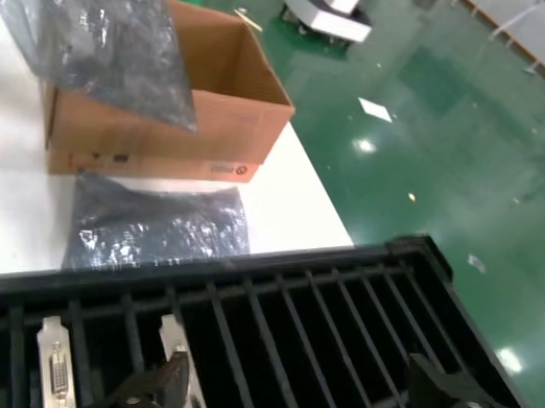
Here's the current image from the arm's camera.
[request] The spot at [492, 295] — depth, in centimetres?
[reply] 219.3
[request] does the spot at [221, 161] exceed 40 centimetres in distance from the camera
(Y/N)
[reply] Y
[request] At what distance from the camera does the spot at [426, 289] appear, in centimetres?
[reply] 53.0
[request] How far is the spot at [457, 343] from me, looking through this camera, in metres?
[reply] 0.497
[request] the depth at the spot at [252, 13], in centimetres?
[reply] 315.4
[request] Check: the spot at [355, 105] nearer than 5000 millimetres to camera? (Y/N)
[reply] Y
